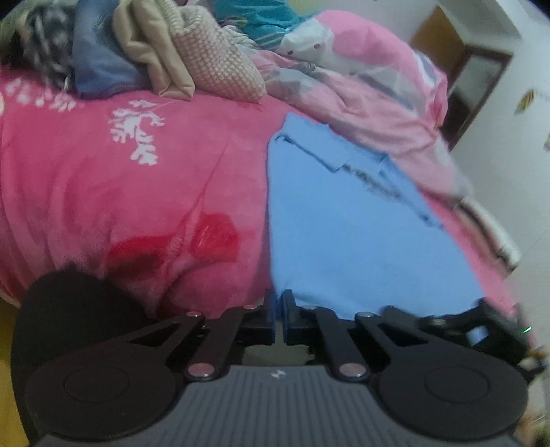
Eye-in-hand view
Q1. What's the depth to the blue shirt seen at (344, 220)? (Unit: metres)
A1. The blue shirt seen at (344, 220) sits about 0.313 metres away.

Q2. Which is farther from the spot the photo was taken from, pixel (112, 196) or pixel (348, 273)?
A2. Pixel (348, 273) sits farther back.

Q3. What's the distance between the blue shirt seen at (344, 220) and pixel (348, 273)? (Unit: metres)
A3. Roughly 0.093 metres in a straight line.

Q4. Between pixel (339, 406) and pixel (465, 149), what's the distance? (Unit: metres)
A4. About 2.534 metres apart.

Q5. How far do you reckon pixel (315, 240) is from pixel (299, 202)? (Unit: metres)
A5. They're about 0.057 metres apart.

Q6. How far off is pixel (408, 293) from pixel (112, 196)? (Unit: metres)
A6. Somewhere around 0.316 metres.

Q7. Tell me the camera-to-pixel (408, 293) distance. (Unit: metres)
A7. Roughly 0.268 metres.

